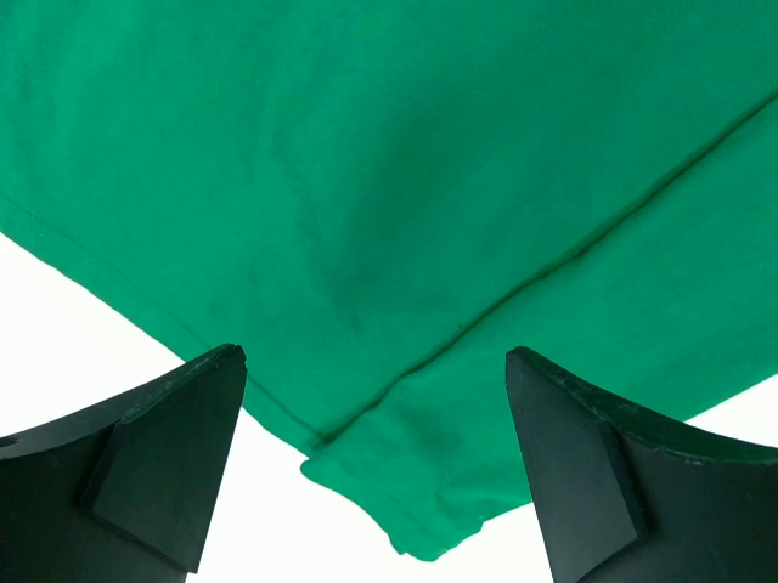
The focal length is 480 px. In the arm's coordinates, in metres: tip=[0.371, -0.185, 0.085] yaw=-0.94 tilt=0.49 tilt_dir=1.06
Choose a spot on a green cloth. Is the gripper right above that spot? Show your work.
Green cloth: pixel (379, 194)
Going straight down, the gripper lands at: (409, 274)
Offset right in the image: about -0.013 m
Offset up in the image: about 0.034 m
Image right, in the arm's axes = (cos(yaw), sin(yaw)) = (cos(-0.94), sin(-0.94)) = (0.590, -0.808)
Image up, in the arm's axes = (-sin(yaw), cos(yaw)) = (0.808, 0.590)
Move = offset right * image right + offset up * image up = -0.013 * (0.590, -0.808) + 0.034 * (0.808, 0.590) = (0.020, 0.031) m
Target = tip + move = (0.371, -0.185) + (0.020, 0.031) = (0.391, -0.154) m
Length of the move = sqrt(0.020^2 + 0.031^2) = 0.037 m
Lined up (within 0.02 m)? 0.037 >= 0.02, so no
